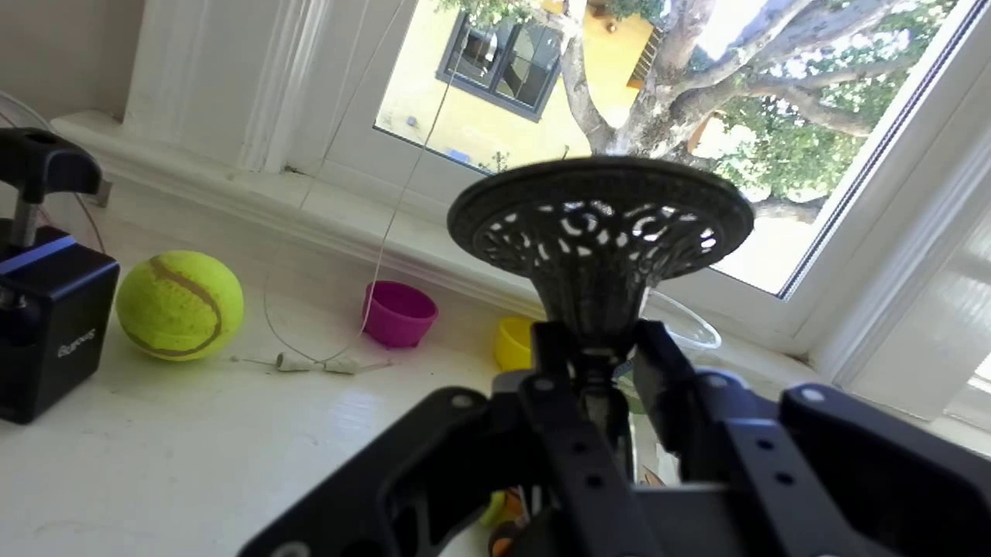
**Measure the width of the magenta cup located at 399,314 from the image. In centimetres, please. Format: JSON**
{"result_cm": 5.9}

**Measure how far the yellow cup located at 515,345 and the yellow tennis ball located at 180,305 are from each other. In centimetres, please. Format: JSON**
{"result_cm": 25.6}

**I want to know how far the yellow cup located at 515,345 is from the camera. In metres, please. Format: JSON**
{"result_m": 0.477}

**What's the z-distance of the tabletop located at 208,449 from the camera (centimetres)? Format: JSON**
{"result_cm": 28.4}

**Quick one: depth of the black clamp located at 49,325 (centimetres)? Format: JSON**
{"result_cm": 23.8}

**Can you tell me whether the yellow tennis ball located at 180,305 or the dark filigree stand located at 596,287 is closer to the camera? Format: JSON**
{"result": "dark filigree stand"}

